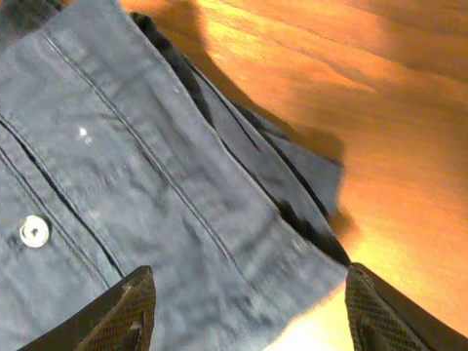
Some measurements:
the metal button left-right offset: left: 5.8 in
